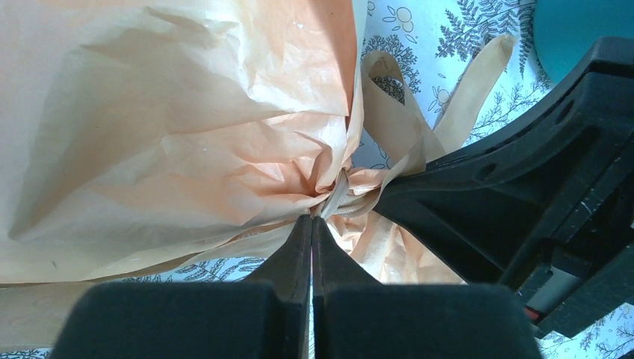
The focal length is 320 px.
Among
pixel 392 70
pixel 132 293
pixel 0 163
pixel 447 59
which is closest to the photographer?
pixel 132 293

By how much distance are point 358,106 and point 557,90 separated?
75mm

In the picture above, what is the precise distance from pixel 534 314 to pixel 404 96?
5.25 inches

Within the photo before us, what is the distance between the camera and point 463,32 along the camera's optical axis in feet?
0.733

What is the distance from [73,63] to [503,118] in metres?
0.268

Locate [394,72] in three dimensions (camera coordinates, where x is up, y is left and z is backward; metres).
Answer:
(0.069, -0.047, -0.199)

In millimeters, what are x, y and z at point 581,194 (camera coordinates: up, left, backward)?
(-3, -74, -89)

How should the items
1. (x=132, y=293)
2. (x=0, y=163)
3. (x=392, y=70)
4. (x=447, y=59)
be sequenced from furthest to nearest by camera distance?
(x=447, y=59) > (x=392, y=70) > (x=0, y=163) > (x=132, y=293)

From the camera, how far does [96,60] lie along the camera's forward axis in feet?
0.477

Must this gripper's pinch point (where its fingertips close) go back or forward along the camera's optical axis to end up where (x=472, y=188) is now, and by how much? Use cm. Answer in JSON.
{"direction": "back", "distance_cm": 2.9}

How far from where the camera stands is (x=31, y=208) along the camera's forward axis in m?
0.136

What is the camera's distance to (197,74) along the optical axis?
6.02 inches

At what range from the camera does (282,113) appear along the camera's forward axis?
5.82 inches

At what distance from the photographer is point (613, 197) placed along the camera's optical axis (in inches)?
3.56

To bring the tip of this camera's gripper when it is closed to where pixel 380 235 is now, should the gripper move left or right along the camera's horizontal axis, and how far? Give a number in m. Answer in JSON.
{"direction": "right", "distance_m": 0.037}

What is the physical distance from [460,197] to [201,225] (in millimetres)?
113

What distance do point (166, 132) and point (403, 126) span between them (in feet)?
0.409

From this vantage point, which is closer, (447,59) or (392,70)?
(392,70)

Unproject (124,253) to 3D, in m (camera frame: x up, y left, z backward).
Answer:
(-0.033, 0.090, -0.147)

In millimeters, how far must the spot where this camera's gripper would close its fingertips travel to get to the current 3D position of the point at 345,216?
23

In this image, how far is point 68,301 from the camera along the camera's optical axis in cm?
15.0

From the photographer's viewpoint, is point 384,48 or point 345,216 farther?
point 384,48

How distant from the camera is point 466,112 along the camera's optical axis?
8.96 inches

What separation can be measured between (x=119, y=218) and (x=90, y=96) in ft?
0.191

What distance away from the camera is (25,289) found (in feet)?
0.480

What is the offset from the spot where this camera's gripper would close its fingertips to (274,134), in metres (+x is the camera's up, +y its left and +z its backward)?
(0.041, 0.019, 0.000)
